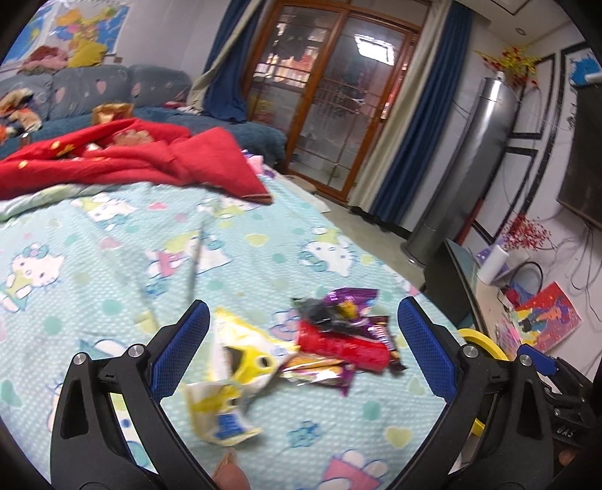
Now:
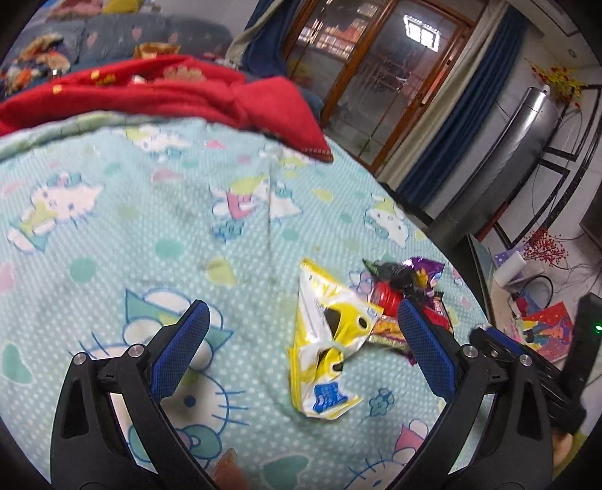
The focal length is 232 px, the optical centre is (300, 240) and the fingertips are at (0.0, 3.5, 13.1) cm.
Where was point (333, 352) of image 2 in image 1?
[230, 388]
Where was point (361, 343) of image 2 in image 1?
[265, 380]
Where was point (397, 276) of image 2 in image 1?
[311, 313]
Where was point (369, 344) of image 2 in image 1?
[285, 379]
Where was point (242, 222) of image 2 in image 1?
[170, 279]
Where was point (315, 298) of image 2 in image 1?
[221, 343]
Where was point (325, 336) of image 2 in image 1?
[223, 375]
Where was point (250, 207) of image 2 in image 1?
[179, 264]
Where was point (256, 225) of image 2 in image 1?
[179, 281]
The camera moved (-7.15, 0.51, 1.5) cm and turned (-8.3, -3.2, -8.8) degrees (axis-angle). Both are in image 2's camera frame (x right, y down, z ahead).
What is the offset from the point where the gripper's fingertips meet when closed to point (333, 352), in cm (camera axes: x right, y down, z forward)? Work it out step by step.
Match in image 1: (230, 388)
Lens distortion: too large to triangulate
Depth by eye ≈ 12.3 cm
Right of the camera ≈ 1.9 cm
Down from the camera ≈ 6.5 cm
From the fingertips = (right, down, depth) − fingertips = (1.9, 6.5, 12.3) − (0.0, 3.5, 13.1) = (1.9, 3.0, -0.8) cm
Would closing now pinch that exact spot? no
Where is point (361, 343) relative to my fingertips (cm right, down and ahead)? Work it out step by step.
Match in image 1: (265, 380)
Lens distortion: too large to triangulate
Depth by eye ≈ 14.2 cm
Right of the camera ≈ 4.1 cm
Down from the camera ≈ 6.9 cm
From the fingertips = (right, down, depth) − fingertips = (4.1, 6.9, 14.2) − (0.0, 3.5, 13.1) = (4.1, 3.4, 1.1) cm
Would closing now pinch that exact spot? no
